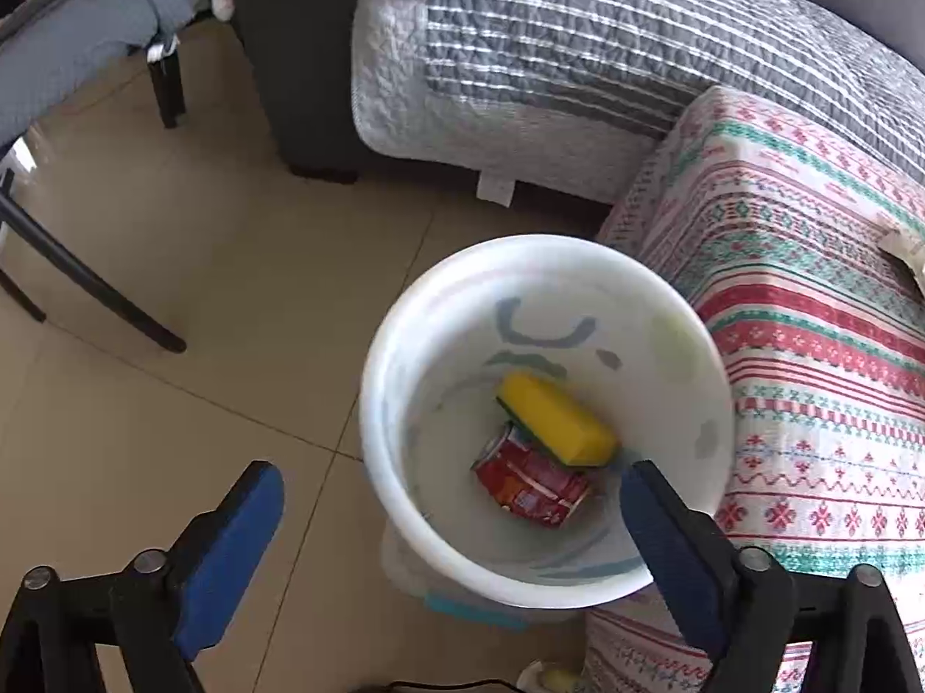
Operator: real length of the yellow sponge?
A) 2 cm B) 6 cm C) 11 cm D) 4 cm
Robot: C
Operator: Tell me how far into the scene the yellow sponge sits, measured from the camera.
A) 21 cm B) 33 cm
Robot: B
Operator: Give the 3D distance separating the crumpled red wrapper near (528, 485) and the grey-and-white striped quilt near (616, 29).
A) 15 cm B) 44 cm C) 21 cm D) 30 cm
Robot: B
